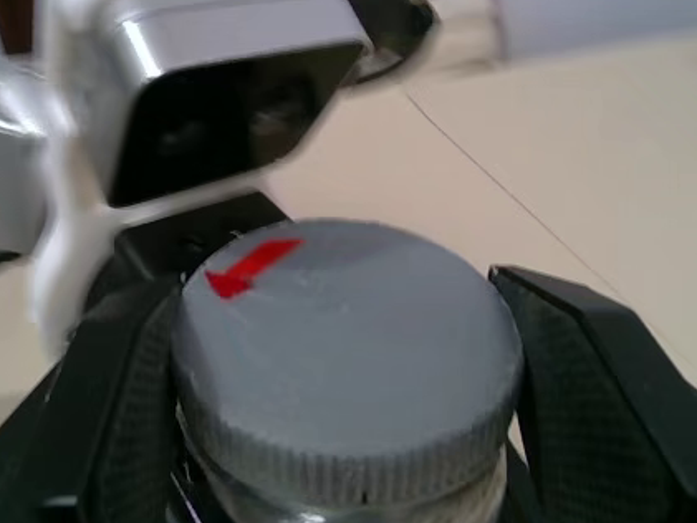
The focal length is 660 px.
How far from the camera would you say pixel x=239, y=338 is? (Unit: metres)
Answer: roughly 0.086 m
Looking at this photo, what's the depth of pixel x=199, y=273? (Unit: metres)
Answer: roughly 0.100 m
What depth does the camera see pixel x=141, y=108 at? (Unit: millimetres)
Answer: roughly 91 mm
